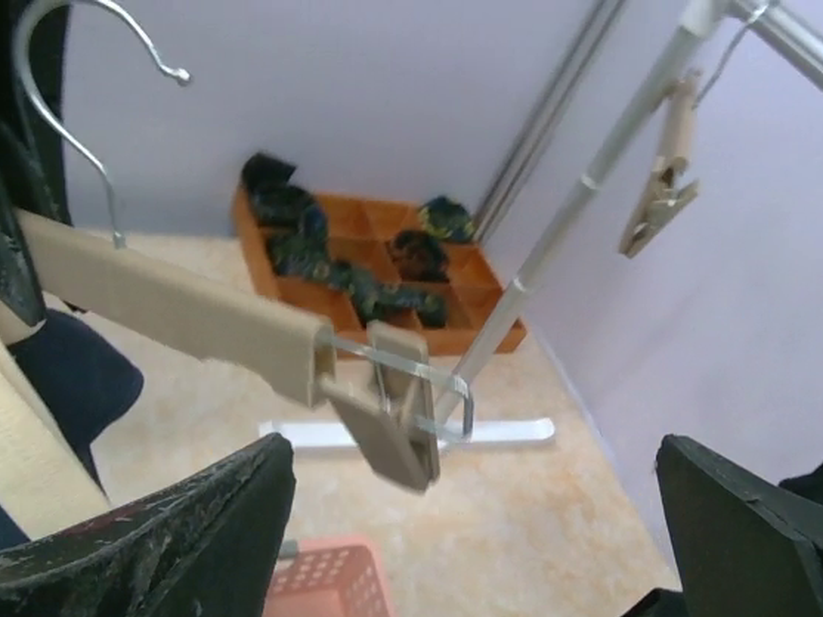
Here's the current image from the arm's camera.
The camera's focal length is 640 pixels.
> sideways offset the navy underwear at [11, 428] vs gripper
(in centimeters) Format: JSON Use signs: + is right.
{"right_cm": -21.2}
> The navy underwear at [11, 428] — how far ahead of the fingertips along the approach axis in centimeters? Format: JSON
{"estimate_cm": 7.7}
